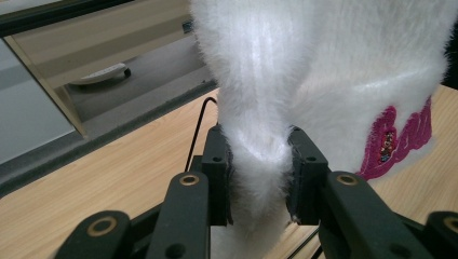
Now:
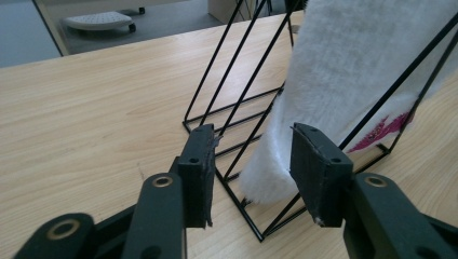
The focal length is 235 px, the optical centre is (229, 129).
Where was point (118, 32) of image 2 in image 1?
[115, 80]
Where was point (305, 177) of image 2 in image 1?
on the gripper
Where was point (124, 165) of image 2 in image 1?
out of view
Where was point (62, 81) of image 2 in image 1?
[63, 197]
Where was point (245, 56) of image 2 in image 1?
hidden
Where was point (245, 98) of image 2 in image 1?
hidden
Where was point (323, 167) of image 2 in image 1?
on the gripper
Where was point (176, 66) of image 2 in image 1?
[161, 159]
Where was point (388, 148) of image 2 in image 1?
hidden
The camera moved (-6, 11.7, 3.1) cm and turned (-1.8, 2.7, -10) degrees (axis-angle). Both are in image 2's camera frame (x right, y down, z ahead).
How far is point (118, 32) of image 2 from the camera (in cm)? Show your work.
In image 1: (115, 80)
Lens distortion: small
Without the rotation = (115, 80) rotated by (1.8, -2.7, 10) degrees = (111, 50)
Parallax in y = 50 - 32 = 18 px
Pixels from centre = 50 - 129 = -79 px
Depth = (focal length × move down - pixels from centre × move ahead) / parallax = (235 × 11.7 - (-79) × 3.1) / 18 = (2749.5 - (-244.9)) / 18 = 2994.4 / 18 = 166.4 cm
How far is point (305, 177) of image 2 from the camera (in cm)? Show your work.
In image 1: it moves with the camera, so can't triangulate
Depth by eye ≈ 8.5 cm
